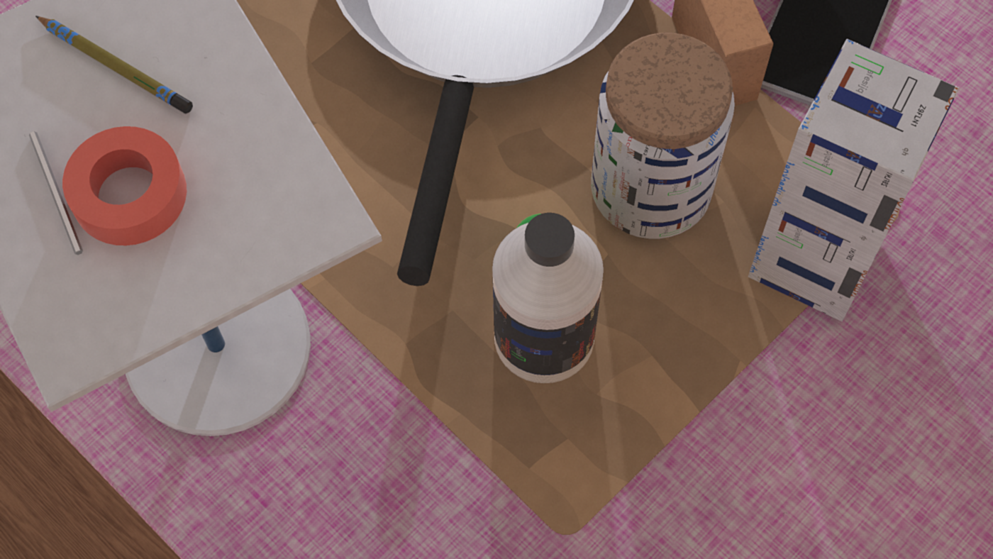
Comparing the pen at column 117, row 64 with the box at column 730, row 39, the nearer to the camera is the pen.
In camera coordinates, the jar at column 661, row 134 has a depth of 94.7 cm.
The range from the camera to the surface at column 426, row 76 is 113.2 cm.
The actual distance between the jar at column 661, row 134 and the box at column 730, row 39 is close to 14.4 cm.
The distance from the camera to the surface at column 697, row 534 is 98.6 cm.
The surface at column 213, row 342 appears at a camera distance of 101.7 cm.
